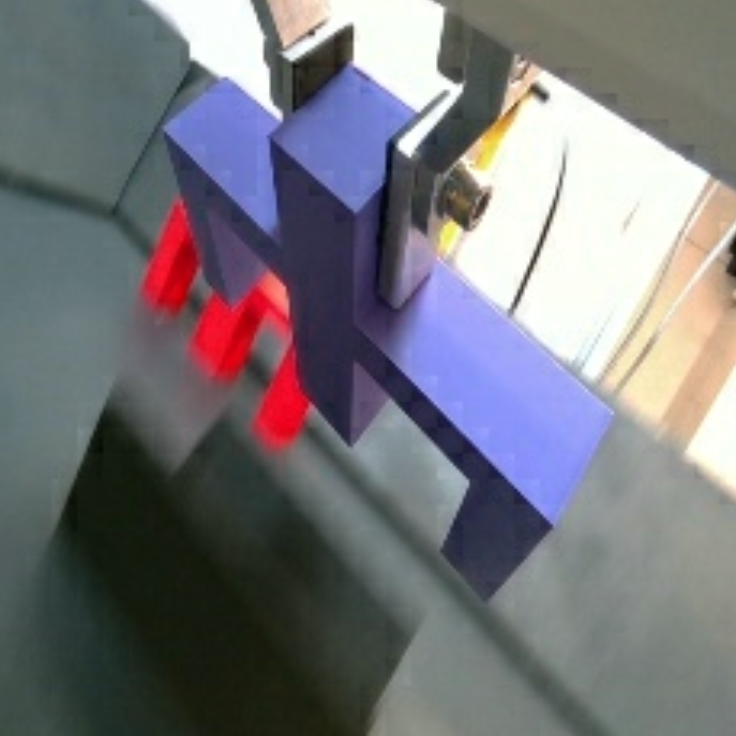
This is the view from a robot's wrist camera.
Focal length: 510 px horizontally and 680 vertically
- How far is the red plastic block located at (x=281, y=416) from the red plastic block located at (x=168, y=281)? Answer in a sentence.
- It comes to 13.1cm.
